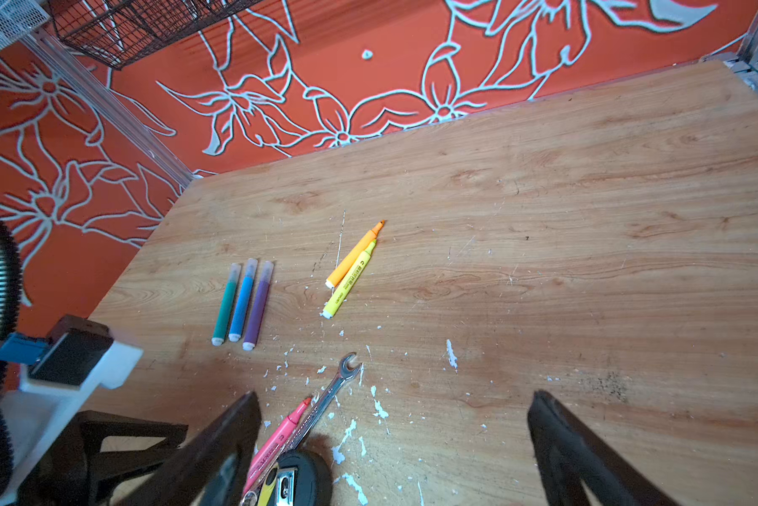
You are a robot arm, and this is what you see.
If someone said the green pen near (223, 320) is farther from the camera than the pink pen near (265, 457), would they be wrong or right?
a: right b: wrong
a: right
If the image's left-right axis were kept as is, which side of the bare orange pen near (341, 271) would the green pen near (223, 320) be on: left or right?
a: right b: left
b: left
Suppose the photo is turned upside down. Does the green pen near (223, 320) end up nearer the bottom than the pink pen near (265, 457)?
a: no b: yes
b: yes
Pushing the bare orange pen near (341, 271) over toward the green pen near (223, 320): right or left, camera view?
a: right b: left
b: left
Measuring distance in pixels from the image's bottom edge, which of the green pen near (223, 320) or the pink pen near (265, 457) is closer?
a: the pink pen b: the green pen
a: the pink pen
